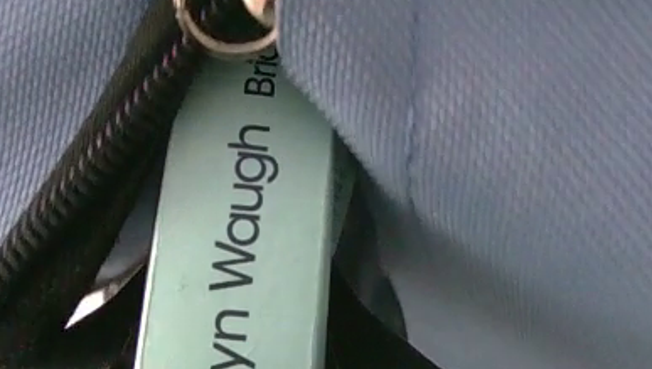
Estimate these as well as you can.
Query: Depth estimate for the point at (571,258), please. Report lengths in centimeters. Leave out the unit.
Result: 10.8
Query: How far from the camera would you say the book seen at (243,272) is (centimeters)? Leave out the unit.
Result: 9.0
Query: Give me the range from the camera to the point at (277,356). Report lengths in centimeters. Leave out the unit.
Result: 8.6
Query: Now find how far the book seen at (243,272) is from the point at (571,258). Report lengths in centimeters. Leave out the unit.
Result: 4.9
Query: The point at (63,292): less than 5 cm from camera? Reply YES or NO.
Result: NO
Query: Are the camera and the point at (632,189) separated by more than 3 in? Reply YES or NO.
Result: YES
